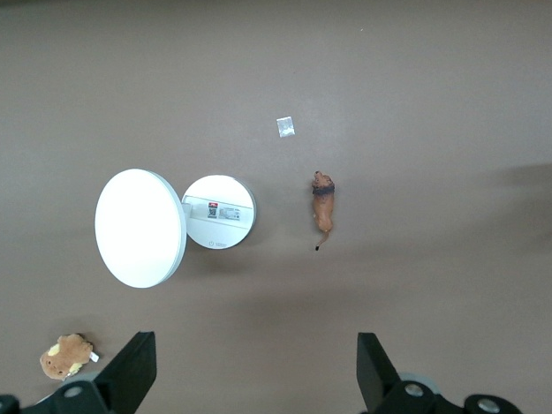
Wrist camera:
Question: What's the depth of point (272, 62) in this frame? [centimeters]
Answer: 55.8 cm

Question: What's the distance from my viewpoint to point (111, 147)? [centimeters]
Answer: 58.4 cm

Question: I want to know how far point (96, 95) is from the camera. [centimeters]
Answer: 57.8 cm

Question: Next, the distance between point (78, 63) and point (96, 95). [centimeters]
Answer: 6.0 cm

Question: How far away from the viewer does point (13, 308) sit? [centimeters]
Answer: 61.8 cm

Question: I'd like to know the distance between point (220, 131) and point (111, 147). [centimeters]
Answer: 18.9 cm

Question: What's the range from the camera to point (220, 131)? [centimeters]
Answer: 57.2 cm

